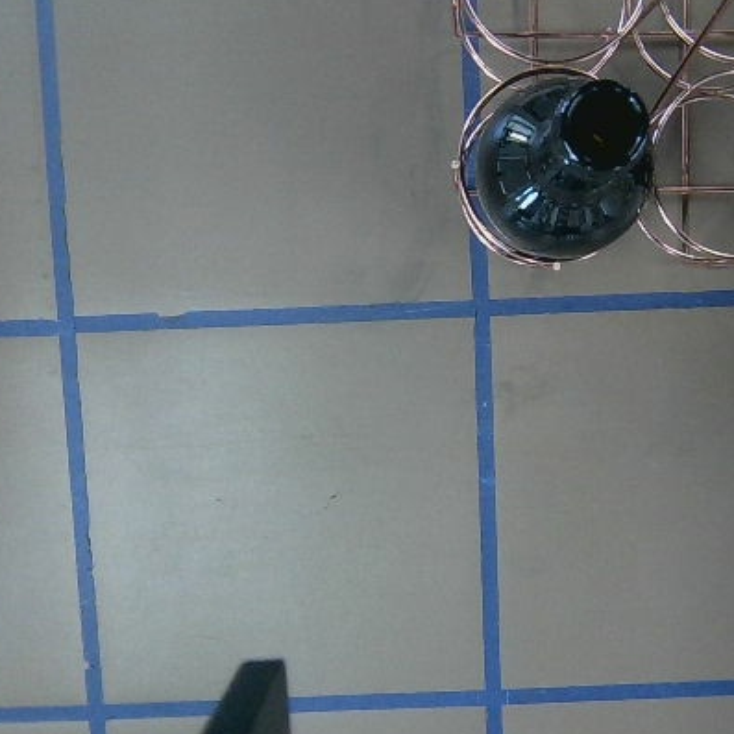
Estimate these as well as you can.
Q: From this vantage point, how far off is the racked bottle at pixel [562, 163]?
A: 250 millimeters.
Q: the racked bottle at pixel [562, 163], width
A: 69 millimeters.
